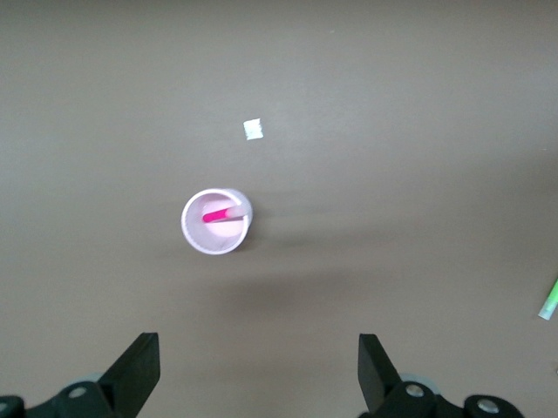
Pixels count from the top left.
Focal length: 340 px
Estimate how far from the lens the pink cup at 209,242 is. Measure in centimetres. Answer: Its depth is about 51.9 centimetres.
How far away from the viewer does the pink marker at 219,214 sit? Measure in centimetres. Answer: Looks like 52.3 centimetres.
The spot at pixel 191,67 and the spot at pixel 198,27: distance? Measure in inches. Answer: About 2.3 inches.
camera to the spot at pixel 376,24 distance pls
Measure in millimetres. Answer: About 504 millimetres.
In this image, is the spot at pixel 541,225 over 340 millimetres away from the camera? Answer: yes
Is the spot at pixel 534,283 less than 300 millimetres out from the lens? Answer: no
